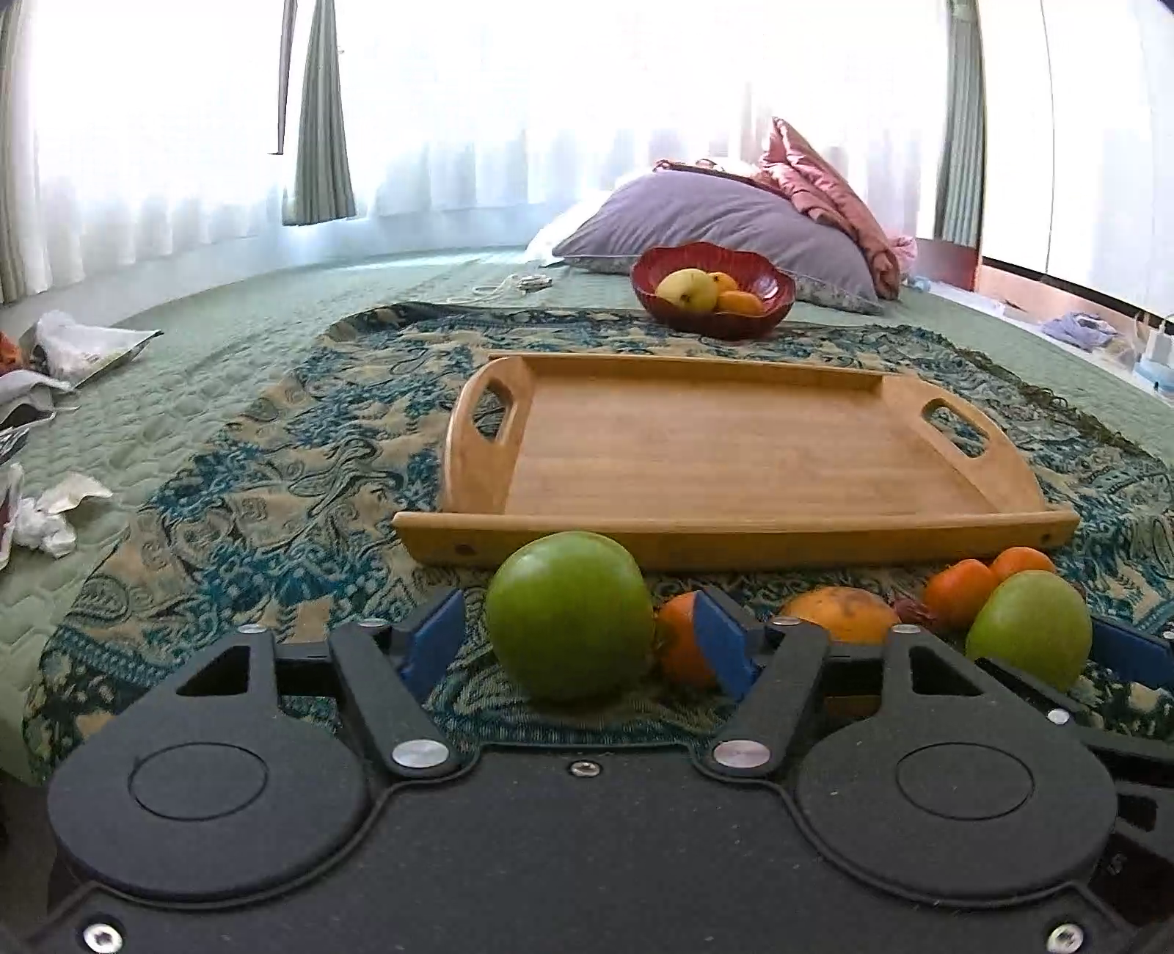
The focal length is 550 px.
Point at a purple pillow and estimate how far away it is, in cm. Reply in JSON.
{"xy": [726, 219], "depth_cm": 99.0}
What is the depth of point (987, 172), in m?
1.266
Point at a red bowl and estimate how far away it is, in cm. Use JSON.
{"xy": [713, 326], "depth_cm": 60.9}
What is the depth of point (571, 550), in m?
0.171
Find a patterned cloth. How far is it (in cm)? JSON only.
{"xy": [279, 500], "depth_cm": 27.6}
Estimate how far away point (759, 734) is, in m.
0.063
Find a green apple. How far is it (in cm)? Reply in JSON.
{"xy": [569, 613], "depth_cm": 15.6}
